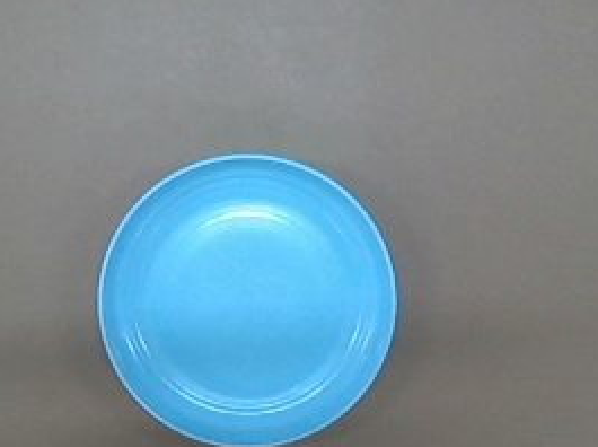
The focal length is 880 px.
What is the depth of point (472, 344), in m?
0.613
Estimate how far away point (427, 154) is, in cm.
59.9
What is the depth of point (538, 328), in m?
0.613
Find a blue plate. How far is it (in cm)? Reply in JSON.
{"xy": [247, 278], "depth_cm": 59.8}
